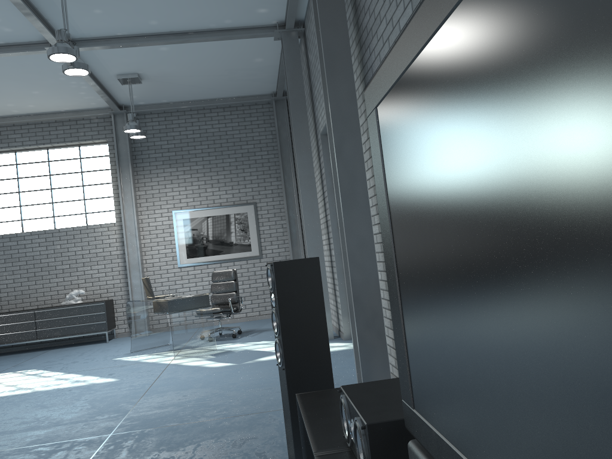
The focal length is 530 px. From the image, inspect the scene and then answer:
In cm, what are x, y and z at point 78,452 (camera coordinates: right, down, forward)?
(-143, 140, 332)

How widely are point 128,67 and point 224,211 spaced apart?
9.82ft

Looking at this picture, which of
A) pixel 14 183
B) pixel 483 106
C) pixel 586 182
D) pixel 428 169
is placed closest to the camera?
pixel 586 182

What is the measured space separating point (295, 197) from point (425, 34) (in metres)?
8.70

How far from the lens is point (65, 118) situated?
9.18 meters

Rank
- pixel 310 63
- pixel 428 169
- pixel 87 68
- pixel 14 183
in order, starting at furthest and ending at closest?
pixel 14 183
pixel 310 63
pixel 87 68
pixel 428 169

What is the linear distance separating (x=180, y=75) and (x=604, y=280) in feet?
27.3

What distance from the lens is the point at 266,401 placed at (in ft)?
13.1

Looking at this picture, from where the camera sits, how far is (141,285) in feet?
29.6

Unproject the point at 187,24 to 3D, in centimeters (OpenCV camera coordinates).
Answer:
(-144, -249, 644)

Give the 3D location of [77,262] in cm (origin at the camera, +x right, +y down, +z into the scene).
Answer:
(-399, 57, 924)

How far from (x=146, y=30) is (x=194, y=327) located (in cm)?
367

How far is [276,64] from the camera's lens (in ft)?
26.6

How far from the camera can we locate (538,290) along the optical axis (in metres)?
0.54

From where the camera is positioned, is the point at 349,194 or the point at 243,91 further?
the point at 243,91

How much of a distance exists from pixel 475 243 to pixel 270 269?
2.02 m

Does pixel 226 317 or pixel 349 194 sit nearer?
pixel 349 194

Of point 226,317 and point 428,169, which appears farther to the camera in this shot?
point 226,317

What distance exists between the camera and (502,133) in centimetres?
58

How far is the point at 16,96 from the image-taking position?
8175mm

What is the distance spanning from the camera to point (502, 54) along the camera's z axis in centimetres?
56

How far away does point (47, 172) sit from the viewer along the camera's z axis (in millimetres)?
9470

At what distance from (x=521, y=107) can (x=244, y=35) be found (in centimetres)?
662
